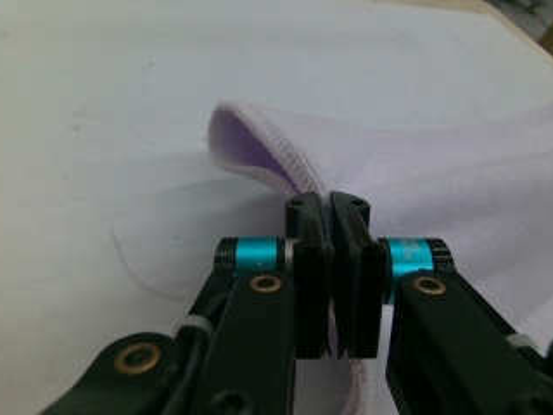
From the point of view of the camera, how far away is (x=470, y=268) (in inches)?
6.84

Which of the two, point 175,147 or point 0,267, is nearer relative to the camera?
point 0,267

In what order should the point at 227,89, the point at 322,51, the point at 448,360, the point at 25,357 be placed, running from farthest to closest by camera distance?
the point at 322,51 > the point at 227,89 > the point at 25,357 > the point at 448,360

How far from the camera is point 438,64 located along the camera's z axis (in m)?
0.33

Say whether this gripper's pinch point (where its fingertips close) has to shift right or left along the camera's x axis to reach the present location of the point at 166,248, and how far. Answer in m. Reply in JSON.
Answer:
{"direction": "left", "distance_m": 0.057}

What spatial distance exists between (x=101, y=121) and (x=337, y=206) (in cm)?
13.3

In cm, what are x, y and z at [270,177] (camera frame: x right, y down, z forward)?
(-0.2, -1.2, 14.9)

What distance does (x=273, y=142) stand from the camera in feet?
0.44

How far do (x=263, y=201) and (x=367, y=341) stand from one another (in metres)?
0.11

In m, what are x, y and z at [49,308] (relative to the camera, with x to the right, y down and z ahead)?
(-0.075, 0.034, 0.126)

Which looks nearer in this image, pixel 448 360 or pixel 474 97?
pixel 448 360

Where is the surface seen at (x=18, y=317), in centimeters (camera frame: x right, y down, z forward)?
(-8.3, 3.5, 12.2)

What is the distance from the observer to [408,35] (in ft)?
1.12

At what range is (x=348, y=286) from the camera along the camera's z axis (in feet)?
0.27

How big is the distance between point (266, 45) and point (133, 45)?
8.8cm

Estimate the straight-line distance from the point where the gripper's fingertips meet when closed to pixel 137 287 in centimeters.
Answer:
7.2

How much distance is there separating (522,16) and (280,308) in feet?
11.39

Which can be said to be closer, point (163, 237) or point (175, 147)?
point (163, 237)

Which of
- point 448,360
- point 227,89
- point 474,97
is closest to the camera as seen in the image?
point 448,360

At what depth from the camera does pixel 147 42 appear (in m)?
0.22

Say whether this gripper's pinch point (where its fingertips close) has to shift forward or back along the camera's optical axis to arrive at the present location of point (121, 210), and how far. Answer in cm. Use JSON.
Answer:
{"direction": "forward", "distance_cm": 4.2}

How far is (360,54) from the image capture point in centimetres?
29.1

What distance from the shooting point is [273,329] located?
60 millimetres

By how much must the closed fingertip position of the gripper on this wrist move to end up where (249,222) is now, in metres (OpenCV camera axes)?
(-0.025, -0.001, 0.056)

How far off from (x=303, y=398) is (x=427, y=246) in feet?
0.26

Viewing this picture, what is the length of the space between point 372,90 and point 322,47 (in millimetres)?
53

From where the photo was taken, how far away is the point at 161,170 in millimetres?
172
